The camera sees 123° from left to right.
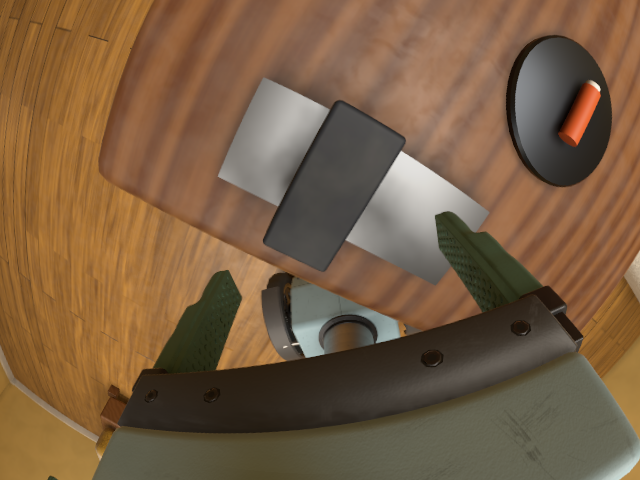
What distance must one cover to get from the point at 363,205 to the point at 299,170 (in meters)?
0.055

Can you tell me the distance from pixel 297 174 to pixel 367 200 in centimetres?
5.6

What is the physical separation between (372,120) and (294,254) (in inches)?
4.81

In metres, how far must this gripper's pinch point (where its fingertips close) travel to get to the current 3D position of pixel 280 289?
0.933

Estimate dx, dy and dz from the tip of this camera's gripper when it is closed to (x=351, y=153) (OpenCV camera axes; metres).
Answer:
(0.016, -0.073, 0.056)

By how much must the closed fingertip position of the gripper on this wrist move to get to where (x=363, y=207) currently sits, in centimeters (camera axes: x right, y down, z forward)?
(2.7, -3.5, 7.4)

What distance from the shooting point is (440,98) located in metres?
0.274

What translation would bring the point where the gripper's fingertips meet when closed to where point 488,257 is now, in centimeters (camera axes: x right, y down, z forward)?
(5.4, -0.4, -5.7)

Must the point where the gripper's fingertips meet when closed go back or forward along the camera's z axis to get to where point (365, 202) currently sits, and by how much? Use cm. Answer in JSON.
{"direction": "forward", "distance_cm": 7.2}

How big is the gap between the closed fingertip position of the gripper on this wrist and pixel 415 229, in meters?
0.188

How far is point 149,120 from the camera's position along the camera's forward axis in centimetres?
28.4

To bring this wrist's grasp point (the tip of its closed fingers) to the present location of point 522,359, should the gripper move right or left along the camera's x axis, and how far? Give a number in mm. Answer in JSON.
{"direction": "right", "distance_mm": 32}

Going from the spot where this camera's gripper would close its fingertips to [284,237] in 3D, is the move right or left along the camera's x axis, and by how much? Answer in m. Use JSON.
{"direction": "left", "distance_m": 0.035}

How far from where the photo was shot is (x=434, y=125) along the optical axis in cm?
28.7

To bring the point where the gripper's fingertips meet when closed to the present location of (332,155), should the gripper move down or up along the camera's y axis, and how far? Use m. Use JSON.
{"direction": "up", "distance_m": 0.071}

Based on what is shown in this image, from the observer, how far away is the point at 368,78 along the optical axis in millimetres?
268

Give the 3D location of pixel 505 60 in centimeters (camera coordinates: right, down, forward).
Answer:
(21.0, -20.3, 24.8)

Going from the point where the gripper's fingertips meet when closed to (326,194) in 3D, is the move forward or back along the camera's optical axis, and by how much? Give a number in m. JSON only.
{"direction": "forward", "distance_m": 0.070}

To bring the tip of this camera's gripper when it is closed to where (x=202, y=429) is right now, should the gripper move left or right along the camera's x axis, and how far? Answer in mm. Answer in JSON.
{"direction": "left", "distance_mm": 32}

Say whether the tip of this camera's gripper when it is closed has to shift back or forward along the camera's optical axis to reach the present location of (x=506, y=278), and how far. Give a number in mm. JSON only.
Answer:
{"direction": "back", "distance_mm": 70}
